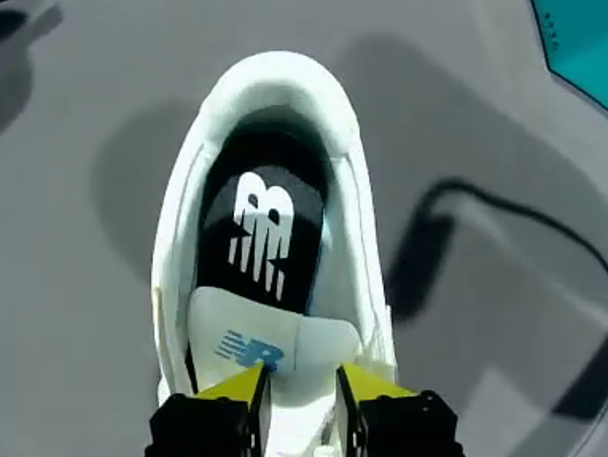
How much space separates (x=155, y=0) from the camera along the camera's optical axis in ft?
0.660

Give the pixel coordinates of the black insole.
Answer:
(261, 233)

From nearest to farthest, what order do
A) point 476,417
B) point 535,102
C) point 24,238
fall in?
point 24,238 → point 476,417 → point 535,102

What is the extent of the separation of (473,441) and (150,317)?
0.270 m

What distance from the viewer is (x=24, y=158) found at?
0.184m

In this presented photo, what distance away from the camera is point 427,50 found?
22.5 centimetres

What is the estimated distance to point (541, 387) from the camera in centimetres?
22.5

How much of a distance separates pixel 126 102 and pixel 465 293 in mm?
271

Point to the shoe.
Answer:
(187,292)

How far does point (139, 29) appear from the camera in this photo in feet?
0.653

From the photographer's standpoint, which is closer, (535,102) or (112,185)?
(112,185)

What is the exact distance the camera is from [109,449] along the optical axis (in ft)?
0.593

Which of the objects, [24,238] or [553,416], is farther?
[553,416]

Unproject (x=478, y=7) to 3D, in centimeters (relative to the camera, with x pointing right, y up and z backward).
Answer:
(16.2, 21.0, -23.5)

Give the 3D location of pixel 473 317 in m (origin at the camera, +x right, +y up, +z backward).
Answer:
(0.124, -0.064, -0.218)

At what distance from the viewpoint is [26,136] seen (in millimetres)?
185

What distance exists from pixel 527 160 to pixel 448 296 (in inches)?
5.33

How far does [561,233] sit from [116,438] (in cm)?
39.4

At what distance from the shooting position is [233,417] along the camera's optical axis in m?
0.074

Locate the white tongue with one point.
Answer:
(266, 339)
